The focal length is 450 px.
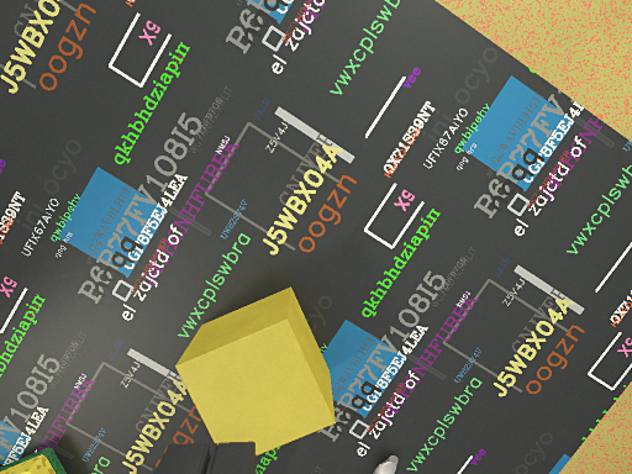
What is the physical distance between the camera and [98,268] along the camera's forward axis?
257 mm

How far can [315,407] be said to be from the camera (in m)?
0.21

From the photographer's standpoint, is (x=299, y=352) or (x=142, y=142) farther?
(x=142, y=142)

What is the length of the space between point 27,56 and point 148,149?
0.08m

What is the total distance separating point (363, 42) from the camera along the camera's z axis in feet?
0.79

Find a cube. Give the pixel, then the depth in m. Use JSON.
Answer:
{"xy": [259, 375], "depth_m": 0.209}

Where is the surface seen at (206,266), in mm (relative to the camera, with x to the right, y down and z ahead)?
(-62, 17, 258)

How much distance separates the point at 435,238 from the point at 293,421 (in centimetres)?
12.5

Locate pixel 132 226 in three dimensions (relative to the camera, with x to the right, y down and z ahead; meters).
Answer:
(-0.103, -0.006, 0.253)

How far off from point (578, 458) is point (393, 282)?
0.545 feet

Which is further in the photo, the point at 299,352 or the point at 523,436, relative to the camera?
the point at 523,436

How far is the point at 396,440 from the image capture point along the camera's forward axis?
0.28m

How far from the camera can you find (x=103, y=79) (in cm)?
24.1

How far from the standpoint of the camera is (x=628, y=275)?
0.867ft

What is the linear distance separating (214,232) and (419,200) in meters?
0.12

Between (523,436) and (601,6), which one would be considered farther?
(523,436)

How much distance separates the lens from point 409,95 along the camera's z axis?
24.6cm

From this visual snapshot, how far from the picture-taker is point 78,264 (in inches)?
10.09
